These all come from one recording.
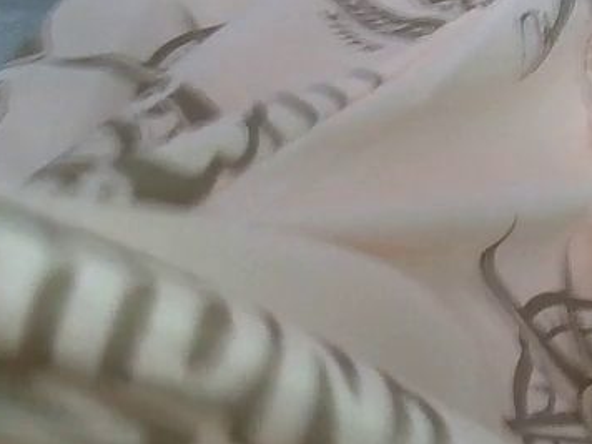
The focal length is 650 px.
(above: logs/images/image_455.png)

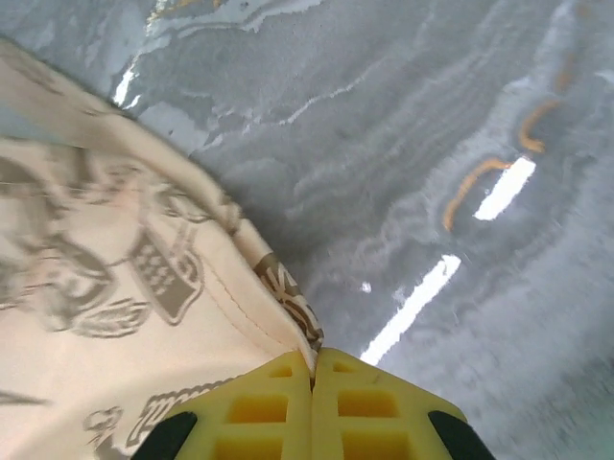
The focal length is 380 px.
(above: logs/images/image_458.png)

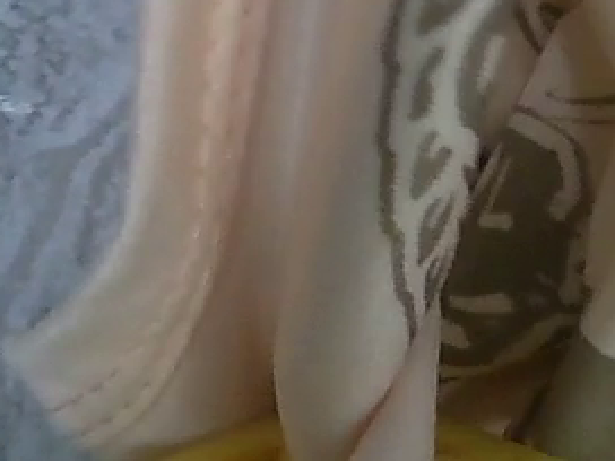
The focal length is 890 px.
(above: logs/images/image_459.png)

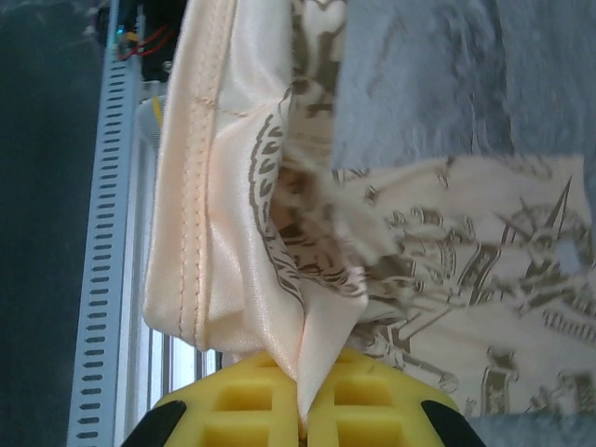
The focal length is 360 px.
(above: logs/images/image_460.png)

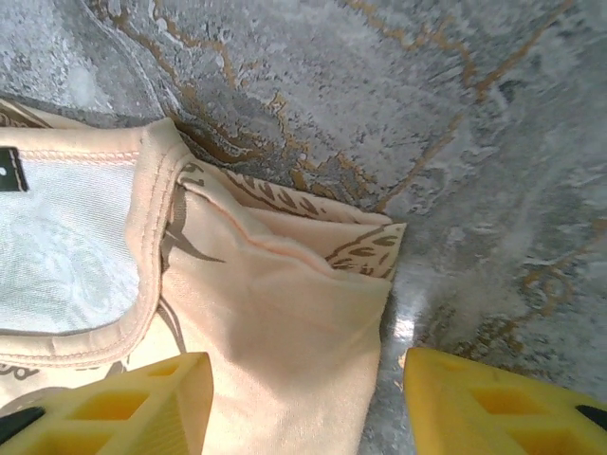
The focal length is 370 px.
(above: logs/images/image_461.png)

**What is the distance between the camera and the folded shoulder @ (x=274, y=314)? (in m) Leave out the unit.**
0.099

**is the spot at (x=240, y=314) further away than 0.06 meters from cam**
yes

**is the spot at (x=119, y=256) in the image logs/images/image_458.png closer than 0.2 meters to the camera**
yes

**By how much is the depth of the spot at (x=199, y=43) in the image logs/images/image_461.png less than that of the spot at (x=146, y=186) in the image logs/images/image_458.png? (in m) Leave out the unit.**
0.026

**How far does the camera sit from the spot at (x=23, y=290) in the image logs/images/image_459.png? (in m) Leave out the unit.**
0.085

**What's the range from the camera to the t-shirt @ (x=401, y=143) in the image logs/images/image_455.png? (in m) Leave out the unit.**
0.161

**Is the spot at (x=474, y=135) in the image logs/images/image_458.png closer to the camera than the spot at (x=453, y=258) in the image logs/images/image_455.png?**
yes

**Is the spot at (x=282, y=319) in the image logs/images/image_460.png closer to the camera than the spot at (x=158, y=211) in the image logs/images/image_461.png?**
yes

